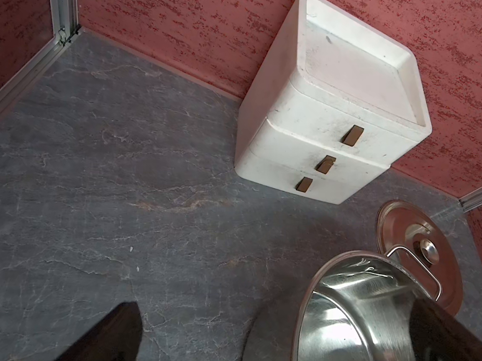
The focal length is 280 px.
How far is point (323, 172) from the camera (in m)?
0.525
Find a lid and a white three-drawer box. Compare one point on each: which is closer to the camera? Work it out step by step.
Lid: at (408, 233), depth ≈ 69.1 cm
White three-drawer box: at (333, 109), depth ≈ 42.5 cm
Depths: 42.5 < 69.1
Closer to the camera: white three-drawer box
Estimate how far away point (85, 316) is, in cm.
34.7
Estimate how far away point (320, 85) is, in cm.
39.8
